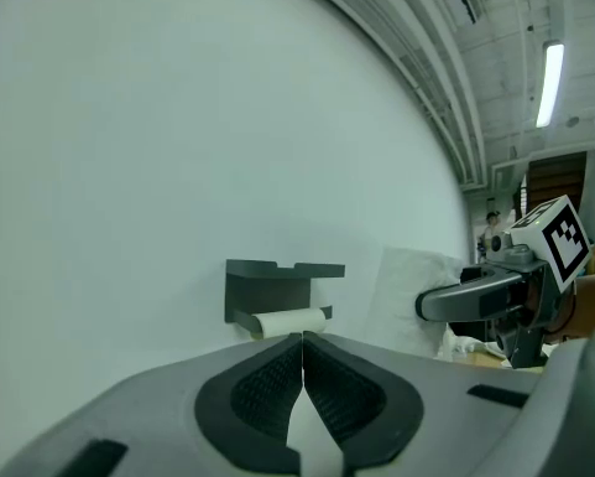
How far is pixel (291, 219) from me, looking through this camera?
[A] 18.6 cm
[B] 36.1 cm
[B] 36.1 cm
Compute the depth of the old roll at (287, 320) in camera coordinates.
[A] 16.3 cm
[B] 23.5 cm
[B] 23.5 cm
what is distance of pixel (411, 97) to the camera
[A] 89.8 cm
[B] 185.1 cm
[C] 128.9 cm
[C] 128.9 cm
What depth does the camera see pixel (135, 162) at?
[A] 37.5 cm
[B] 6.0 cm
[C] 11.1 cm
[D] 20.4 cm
[D] 20.4 cm
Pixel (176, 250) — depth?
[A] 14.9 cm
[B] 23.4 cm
[B] 23.4 cm
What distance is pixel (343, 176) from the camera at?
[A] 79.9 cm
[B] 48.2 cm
[B] 48.2 cm
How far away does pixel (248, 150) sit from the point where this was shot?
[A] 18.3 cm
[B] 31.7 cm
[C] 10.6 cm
[B] 31.7 cm
